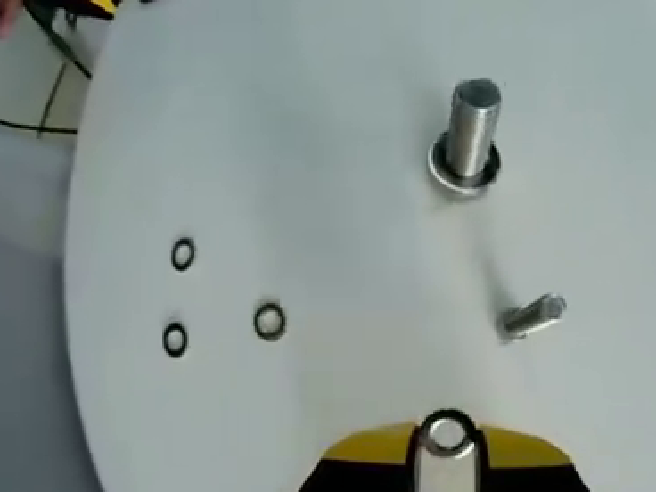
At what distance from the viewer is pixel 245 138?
0.743 ft

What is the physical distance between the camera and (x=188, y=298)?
0.202 meters

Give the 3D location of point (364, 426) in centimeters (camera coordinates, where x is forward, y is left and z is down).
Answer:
(15.8, -1.3, 8.2)

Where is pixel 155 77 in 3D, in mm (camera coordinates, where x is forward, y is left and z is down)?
(279, 156, -140)

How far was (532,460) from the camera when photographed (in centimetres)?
7.3

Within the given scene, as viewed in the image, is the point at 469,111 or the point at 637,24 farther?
the point at 637,24

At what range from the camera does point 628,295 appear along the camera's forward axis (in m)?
0.143

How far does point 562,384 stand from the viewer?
0.461 ft

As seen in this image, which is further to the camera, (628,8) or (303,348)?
(628,8)

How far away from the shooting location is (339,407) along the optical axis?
0.538 feet

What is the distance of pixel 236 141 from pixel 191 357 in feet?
0.420

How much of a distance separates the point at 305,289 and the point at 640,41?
306 millimetres

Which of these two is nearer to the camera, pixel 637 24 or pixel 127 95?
pixel 637 24

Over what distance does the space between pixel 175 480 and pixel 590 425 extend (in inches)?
8.69

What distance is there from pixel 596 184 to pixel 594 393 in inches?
4.41

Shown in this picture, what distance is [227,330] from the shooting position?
0.190m

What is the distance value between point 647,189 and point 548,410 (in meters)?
0.138

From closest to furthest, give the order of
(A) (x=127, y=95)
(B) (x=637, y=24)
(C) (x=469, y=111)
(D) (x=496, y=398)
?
(C) (x=469, y=111) → (D) (x=496, y=398) → (B) (x=637, y=24) → (A) (x=127, y=95)

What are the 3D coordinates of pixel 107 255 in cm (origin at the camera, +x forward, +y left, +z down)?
(23.0, 15.4, 0.4)

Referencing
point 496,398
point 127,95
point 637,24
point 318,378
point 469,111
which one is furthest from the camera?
point 127,95

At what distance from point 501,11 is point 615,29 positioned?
0.096 m

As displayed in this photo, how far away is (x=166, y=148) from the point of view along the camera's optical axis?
0.799 ft

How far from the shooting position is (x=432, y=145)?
6.94 inches
